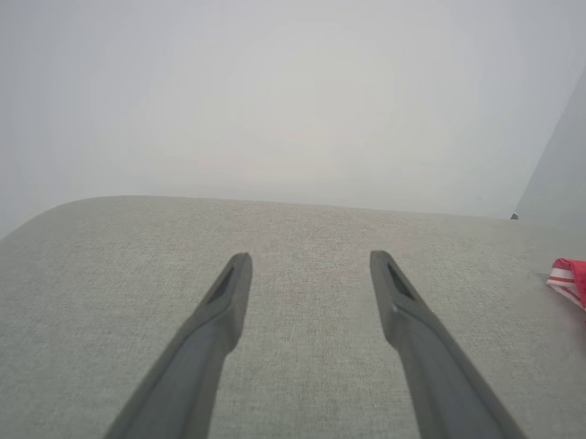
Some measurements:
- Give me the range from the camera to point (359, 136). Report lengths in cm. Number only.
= 59.8
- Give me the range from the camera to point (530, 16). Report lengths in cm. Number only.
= 48.7
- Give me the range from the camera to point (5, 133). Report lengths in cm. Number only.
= 60.7
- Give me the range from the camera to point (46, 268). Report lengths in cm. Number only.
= 29.8
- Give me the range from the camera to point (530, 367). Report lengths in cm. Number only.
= 20.4
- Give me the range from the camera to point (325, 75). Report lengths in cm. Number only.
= 54.5
